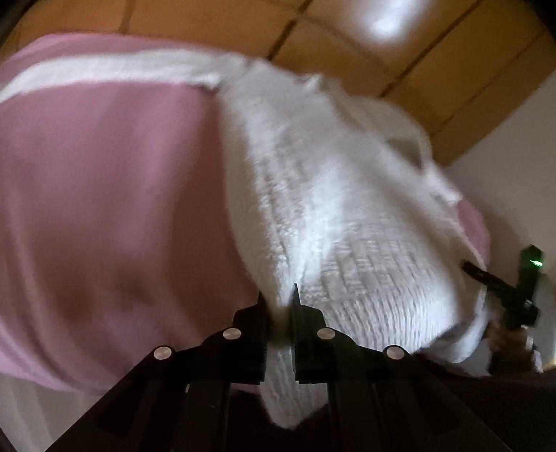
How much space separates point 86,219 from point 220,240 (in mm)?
107

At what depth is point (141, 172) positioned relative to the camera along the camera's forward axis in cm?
15.9

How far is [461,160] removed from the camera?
1.009 m

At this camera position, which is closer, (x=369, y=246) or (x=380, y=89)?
(x=369, y=246)

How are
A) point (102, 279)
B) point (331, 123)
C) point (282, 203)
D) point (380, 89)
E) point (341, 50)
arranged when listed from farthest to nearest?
1. point (380, 89)
2. point (341, 50)
3. point (331, 123)
4. point (282, 203)
5. point (102, 279)

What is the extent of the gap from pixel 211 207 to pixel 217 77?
0.731 feet

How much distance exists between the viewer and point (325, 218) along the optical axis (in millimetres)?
197

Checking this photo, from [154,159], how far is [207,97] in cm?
13.5

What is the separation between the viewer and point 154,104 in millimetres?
203

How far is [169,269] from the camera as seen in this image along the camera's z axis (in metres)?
0.135

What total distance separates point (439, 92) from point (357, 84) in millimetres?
380

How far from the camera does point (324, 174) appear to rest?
23.2 cm

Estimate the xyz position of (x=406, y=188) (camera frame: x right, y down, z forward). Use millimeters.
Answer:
(218, -66, 334)

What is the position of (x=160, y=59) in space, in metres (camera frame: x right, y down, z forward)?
(-0.179, -0.256, 0.234)

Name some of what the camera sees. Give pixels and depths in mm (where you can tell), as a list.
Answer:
- white wall [526, 156]
- pink sheet [108, 196]: 135 mm
- white knitted sweater [333, 196]: 219 mm

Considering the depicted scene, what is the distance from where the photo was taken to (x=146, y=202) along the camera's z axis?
0.150m

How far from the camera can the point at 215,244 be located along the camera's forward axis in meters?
0.161

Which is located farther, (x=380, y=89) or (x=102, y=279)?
(x=380, y=89)
